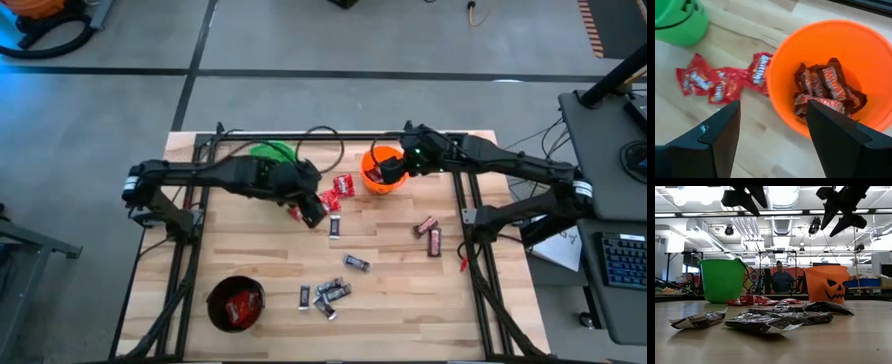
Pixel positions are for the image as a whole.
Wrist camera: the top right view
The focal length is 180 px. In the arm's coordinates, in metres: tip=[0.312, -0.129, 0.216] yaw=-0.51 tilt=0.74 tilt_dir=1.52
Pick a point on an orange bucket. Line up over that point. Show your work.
Orange bucket: at (871, 58)
Spot straight below the gripper: (815, 123)
Error right in the image ≈ 0.084 m
Error up in the image ≈ 0.075 m
Image right, in the arm's axes = (cos(yaw), sin(yaw)) = (cos(-0.51), sin(-0.51)) = (0.873, -0.488)
Image up, in the arm's axes = (-sin(yaw), cos(yaw)) = (0.488, 0.873)
Move = error right * image right + error up * image up = 0.084 * (0.873, -0.488) + 0.075 * (0.488, 0.873) = (0.110, 0.024) m
Goal = tip + move = (0.312, -0.129) + (0.110, 0.024) = (0.422, -0.105) m
Length of the move = sqrt(0.110^2 + 0.024^2) = 0.113 m
Lined up before moving (within 0.02 m)? 0.113 >= 0.02, so no
